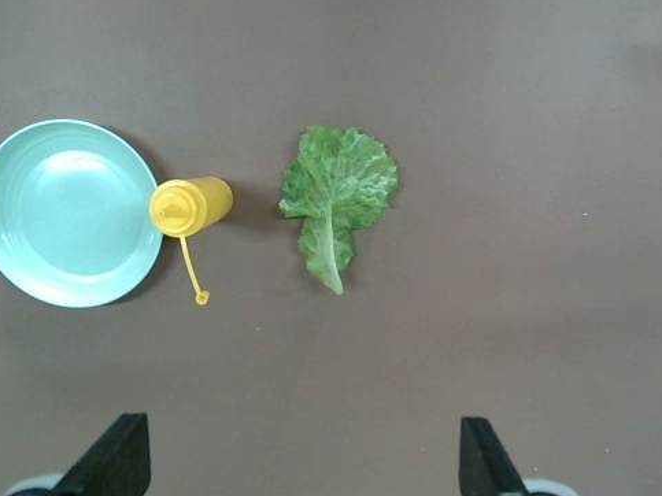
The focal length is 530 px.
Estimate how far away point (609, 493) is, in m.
0.626
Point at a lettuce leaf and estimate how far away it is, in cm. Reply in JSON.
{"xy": [337, 193], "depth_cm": 55.0}
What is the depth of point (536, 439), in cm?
61.6
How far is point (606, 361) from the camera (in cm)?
60.1
